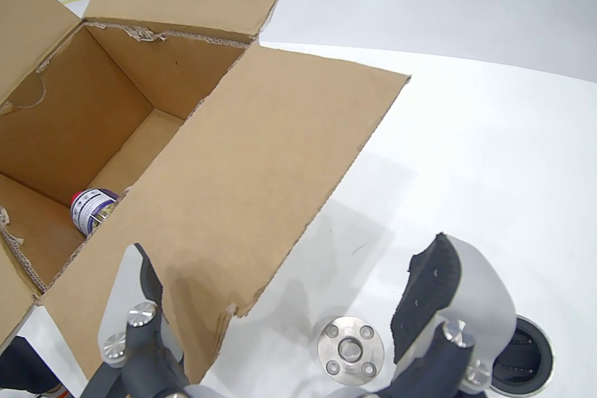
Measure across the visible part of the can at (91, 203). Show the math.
Actual size ≈ 5.6 cm
Edges: (74, 225), (104, 188)
Apparent size = √((104 − 74)² + (225 − 188)²) = 48 px
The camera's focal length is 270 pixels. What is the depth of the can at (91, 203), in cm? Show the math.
Distance = focal length × actual size / apparent size = 270 × 5.6 / 48 = 31.5 cm
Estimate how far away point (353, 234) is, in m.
0.29
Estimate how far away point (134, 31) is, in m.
0.28
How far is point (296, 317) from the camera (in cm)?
27.6
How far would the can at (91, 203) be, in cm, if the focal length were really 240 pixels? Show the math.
Distance = focal length × actual size / apparent size = 240 × 5.6 / 48 = 28.0 cm
